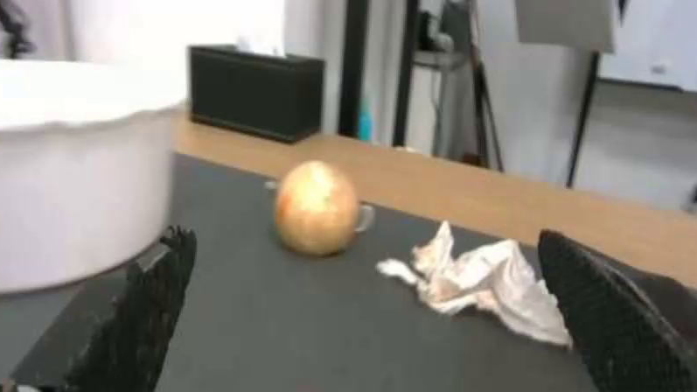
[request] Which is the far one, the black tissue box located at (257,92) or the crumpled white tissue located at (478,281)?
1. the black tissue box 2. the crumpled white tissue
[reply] 1
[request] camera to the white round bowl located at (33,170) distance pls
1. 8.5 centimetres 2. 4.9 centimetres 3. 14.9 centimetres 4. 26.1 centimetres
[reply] 4
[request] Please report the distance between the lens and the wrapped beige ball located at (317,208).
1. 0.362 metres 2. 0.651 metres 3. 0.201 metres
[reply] 1
